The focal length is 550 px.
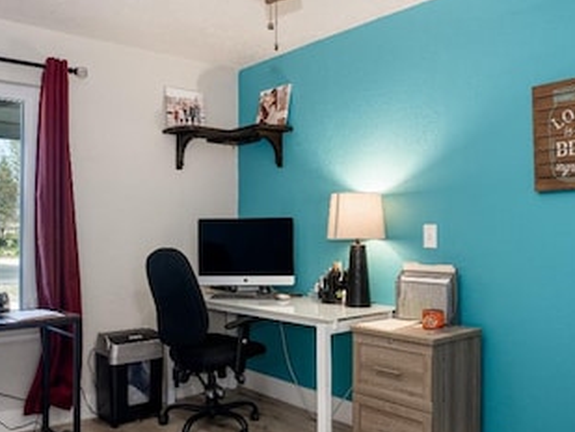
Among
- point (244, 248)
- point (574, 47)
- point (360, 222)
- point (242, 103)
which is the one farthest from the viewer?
point (242, 103)

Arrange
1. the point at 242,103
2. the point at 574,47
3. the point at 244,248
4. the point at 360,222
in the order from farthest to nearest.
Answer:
1. the point at 242,103
2. the point at 244,248
3. the point at 360,222
4. the point at 574,47

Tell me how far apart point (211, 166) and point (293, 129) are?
72 centimetres

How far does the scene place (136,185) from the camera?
12.4 ft

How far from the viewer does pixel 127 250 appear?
12.2 ft

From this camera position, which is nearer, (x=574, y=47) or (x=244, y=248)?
(x=574, y=47)

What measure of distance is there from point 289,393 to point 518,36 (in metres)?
2.57

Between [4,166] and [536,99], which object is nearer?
[536,99]

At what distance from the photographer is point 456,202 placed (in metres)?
2.91

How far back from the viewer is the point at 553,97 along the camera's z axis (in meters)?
2.55

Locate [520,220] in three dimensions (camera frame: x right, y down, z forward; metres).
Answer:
(1.10, 0.03, 2.66)

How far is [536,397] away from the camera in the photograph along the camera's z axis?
255 centimetres

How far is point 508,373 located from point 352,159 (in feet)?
5.04

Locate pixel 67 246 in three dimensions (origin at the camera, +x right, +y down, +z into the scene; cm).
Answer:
(-132, 19, 328)

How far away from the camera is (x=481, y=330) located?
2741 mm

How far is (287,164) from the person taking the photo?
395 cm

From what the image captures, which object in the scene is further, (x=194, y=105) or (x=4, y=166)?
(x=194, y=105)

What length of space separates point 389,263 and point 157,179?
174 cm

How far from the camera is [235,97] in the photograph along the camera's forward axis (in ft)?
14.4

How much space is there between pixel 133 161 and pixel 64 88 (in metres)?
0.64

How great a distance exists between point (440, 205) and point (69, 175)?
2164mm

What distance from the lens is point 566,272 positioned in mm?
2500

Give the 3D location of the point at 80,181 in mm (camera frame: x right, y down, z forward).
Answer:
(-1319, -211, 3509)
